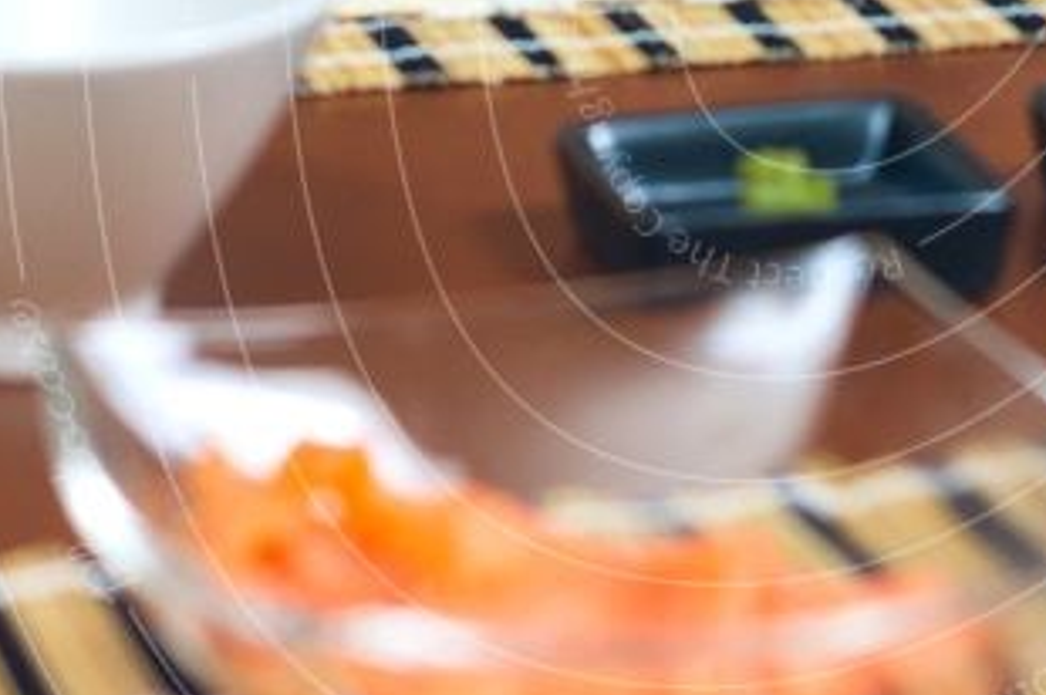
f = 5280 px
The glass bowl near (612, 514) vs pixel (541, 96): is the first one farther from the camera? no
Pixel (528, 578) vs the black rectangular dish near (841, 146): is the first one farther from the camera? no
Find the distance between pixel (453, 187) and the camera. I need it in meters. 0.874 m from the camera.
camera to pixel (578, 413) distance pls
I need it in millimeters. It's 730 mm away.
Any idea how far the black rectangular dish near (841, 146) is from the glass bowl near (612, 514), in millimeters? 147 mm or so.
